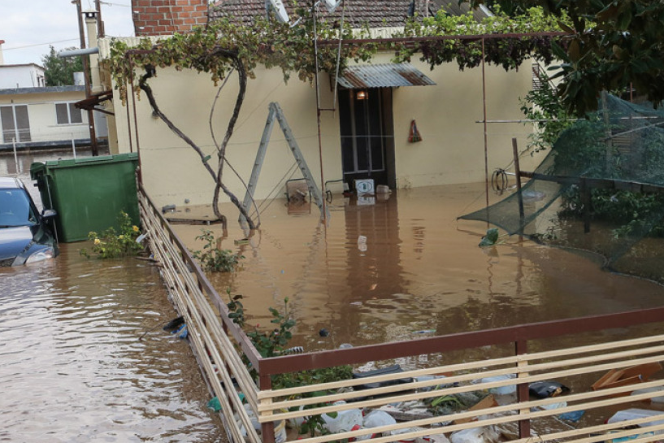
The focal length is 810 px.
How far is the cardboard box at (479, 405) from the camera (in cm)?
531.2
